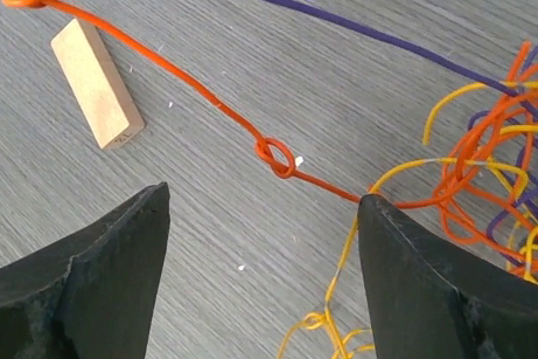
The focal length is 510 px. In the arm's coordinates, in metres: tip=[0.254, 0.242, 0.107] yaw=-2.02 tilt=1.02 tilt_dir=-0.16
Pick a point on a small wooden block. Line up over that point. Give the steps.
Small wooden block: pixel (88, 66)
Spot straight below the gripper: (349, 194)
Gap right in the image ≈ -0.146 m
Gap up in the image ≈ 0.070 m
Image right, in the arm's axes = (cos(yaw), sin(yaw)) = (cos(-2.02), sin(-2.02)) = (-0.434, -0.901)
Image up, in the arm's axes = (-sin(yaw), cos(yaw)) = (0.901, -0.434)
Move = gap right · image right + gap up · image up = -0.146 · (-0.434, -0.901) + 0.070 · (0.901, -0.434) = (0.126, 0.101) m
Target = tip + move = (0.254, 0.242) + (0.126, 0.101) = (0.380, 0.343) m
Distance to move = √(0.126² + 0.101²) = 0.161 m
Lined up to begin with (within 0.02 m)? 0.161 ≥ 0.02, so no
